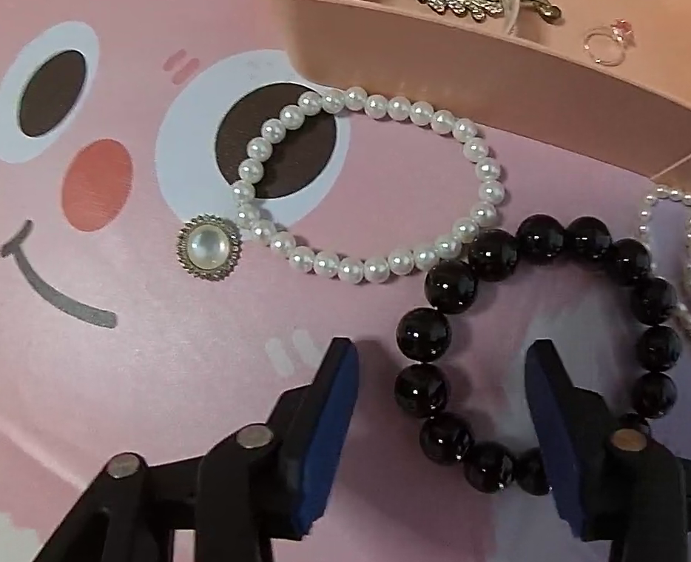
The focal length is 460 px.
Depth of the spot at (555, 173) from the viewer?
135mm
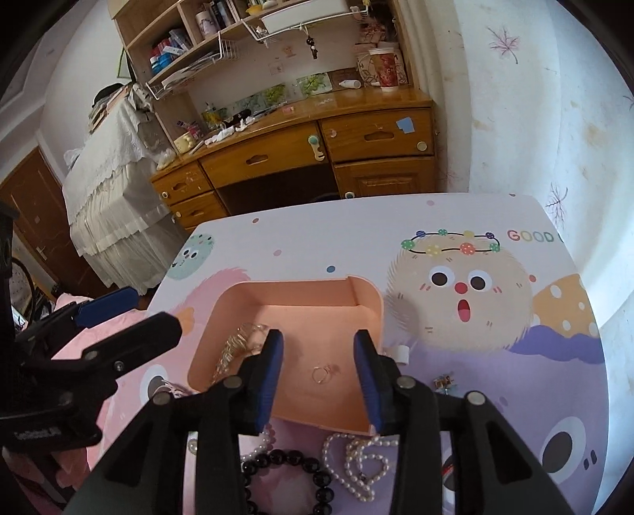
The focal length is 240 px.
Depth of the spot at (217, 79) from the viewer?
915mm
